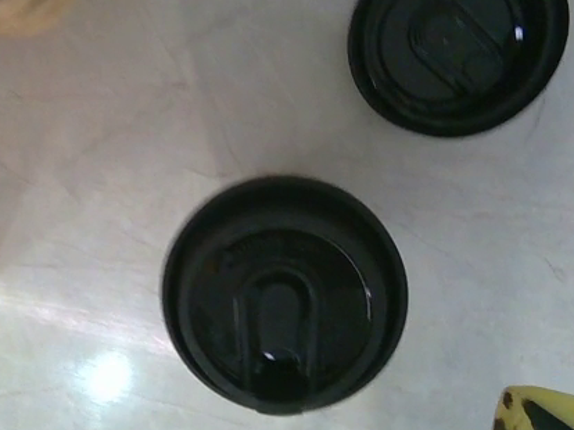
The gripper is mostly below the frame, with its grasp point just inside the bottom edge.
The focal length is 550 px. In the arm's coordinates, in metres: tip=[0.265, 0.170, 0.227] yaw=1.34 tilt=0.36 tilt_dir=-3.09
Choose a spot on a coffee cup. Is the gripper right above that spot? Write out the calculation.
Coffee cup: pixel (284, 293)
Where the gripper would land: (250, 284)
Offset right in the image ≈ 0.011 m
Offset up in the image ≈ -0.003 m
Image right, in the arm's axes = (cos(yaw), sin(yaw)) = (cos(1.34), sin(1.34)) = (0.229, 0.973)
Image up, in the arm's axes = (-sin(yaw), cos(yaw)) = (-0.973, 0.229)
Move = offset right × image right + offset up × image up = 0.011 × (0.229, 0.973) + (-0.003) × (-0.973, 0.229) = (0.005, 0.010) m
Target = tip + move = (0.265, 0.170) + (0.005, 0.010) = (0.270, 0.180) m
Distance to move = √(0.005² + 0.010²) = 0.011 m
Lined up (within 0.02 m)? 0.011 < 0.02, so yes
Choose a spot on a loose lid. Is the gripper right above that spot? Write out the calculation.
Loose lid: pixel (458, 29)
Where the gripper would land: (250, 284)
Offset right in the image ≈ 0.093 m
Offset up in the image ≈ 0.099 m
Image right, in the arm's axes = (cos(yaw), sin(yaw)) = (cos(1.34), sin(1.34)) = (0.229, 0.973)
Image up, in the arm's axes = (-sin(yaw), cos(yaw)) = (-0.973, 0.229)
Move = offset right × image right + offset up × image up = 0.093 × (0.229, 0.973) + 0.099 × (-0.973, 0.229) = (-0.075, 0.113) m
Target = tip + move = (0.265, 0.170) + (-0.075, 0.113) = (0.190, 0.283) m
Distance to move = √((-0.075)² + 0.113²) = 0.136 m
Lined up (within 0.02 m)? 0.136 ≥ 0.02, so no
